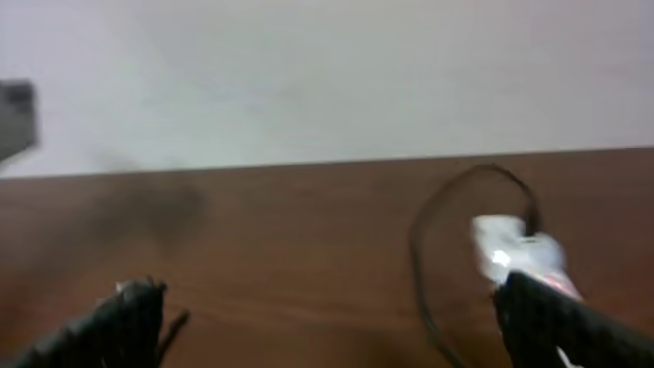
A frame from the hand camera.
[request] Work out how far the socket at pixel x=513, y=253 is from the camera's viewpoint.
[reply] 327 millimetres
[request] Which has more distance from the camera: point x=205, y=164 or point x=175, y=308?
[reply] point x=205, y=164
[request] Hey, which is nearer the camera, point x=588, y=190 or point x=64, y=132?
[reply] point x=588, y=190
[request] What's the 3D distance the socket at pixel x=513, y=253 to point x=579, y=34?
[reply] 373 millimetres
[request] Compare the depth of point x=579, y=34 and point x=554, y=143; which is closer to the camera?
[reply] point x=579, y=34
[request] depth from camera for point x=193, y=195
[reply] 599 millimetres
